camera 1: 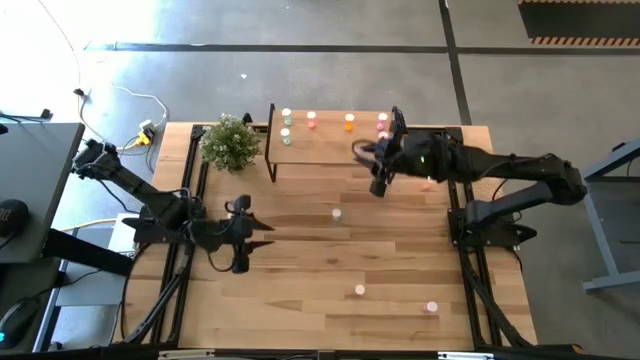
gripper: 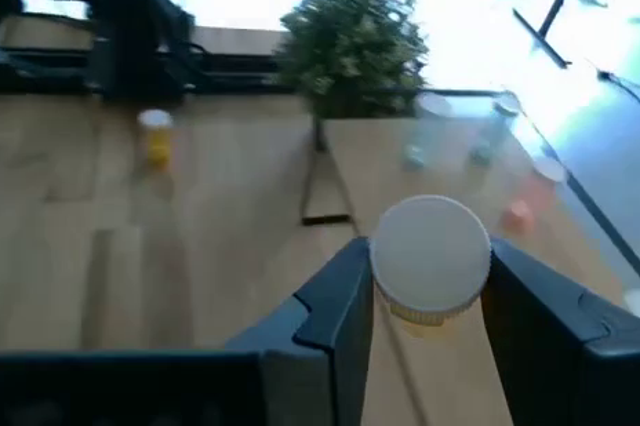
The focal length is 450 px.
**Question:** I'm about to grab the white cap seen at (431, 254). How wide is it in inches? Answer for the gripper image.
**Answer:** 1.0 inches.

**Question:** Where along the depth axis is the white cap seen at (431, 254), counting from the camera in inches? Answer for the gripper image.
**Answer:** 3.7 inches.

